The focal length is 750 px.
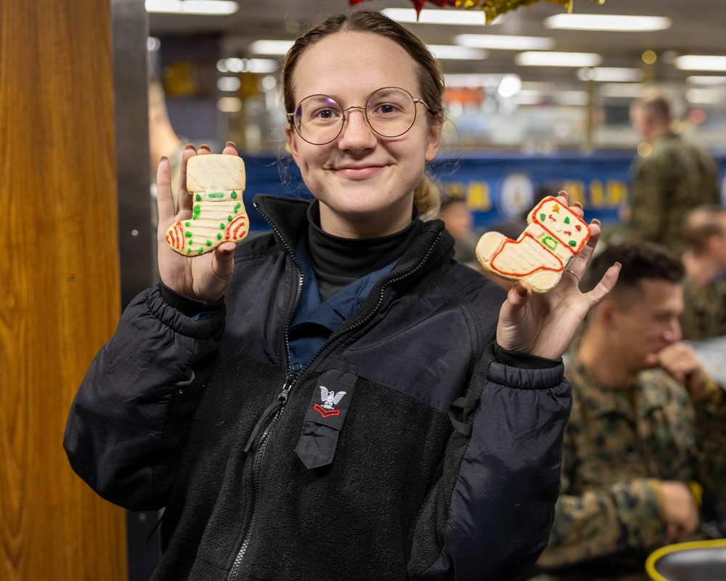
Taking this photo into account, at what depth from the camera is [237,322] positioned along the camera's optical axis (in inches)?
52.2

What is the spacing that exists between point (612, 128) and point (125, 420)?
12.8 m

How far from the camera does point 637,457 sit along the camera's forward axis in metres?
2.24

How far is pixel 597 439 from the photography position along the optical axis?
2.23 meters

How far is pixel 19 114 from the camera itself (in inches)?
59.2

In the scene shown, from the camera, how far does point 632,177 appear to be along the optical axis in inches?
248

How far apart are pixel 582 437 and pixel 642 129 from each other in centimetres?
435

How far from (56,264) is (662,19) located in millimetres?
8472

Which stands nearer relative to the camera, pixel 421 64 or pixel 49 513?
pixel 421 64

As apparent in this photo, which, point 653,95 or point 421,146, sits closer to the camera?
point 421,146

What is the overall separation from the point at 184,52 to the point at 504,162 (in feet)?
14.6

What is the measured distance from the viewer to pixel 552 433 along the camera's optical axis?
106 centimetres

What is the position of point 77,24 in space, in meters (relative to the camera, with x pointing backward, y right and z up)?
(-1.53, -0.58, 0.54)

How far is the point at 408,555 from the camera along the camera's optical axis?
1.14 m

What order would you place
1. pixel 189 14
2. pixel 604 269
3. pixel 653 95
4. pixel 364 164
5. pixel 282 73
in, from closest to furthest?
pixel 364 164, pixel 282 73, pixel 604 269, pixel 653 95, pixel 189 14

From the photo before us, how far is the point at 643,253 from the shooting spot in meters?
2.35

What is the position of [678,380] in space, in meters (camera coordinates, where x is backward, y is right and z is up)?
(-2.31, 0.98, -0.28)

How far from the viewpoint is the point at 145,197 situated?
164cm

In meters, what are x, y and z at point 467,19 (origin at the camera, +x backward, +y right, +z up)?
(-8.20, 1.14, 2.97)

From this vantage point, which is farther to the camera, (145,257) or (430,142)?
(145,257)

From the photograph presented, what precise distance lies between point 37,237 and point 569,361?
1.63 metres

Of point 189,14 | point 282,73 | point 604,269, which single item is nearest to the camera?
point 282,73

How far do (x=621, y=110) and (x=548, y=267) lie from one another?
43.6 ft
